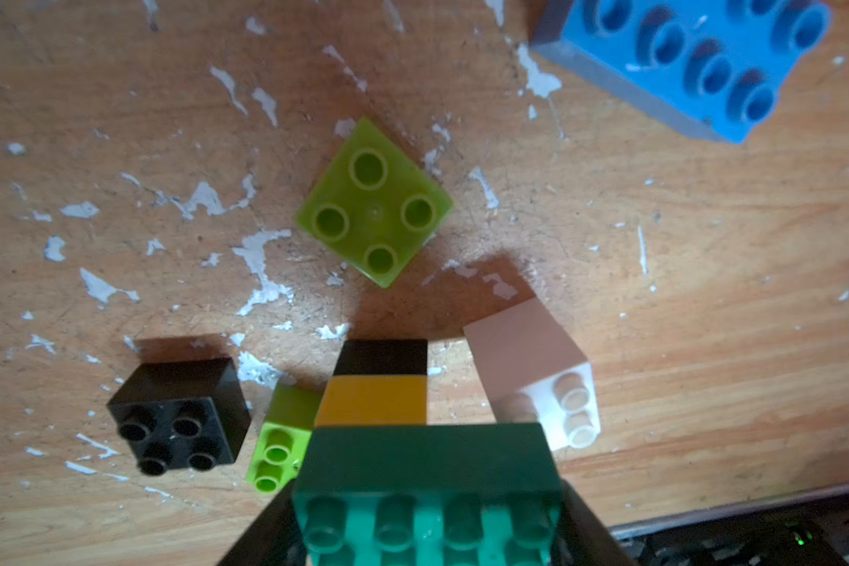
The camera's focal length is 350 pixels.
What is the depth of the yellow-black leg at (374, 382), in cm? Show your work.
Real span ≈ 3.6 cm
Edge pixels: (328, 383), (427, 382)
Span in pixels = √((427 − 328)² + (383 − 382)²) = 99 px
Distance from the camera = focal length × real span / span in pixels = 350 × 3.6 / 99 = 12.7 cm
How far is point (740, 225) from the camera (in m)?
0.135
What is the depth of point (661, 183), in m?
0.126
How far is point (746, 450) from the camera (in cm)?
19.5
